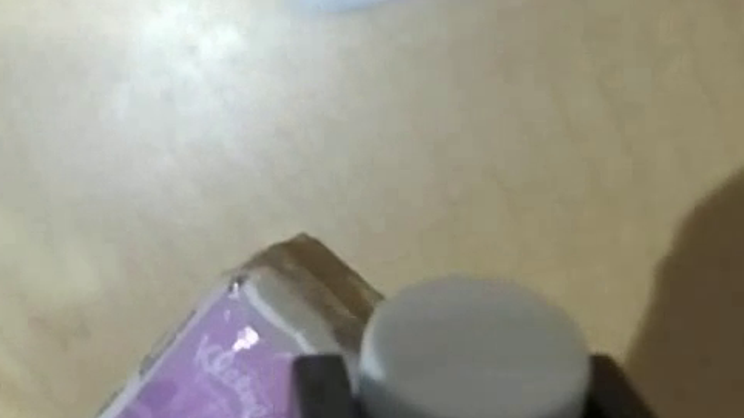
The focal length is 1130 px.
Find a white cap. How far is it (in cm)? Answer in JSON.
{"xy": [473, 350], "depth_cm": 16.0}
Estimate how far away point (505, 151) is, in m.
0.269
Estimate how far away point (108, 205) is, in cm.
32.4
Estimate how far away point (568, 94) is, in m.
0.258
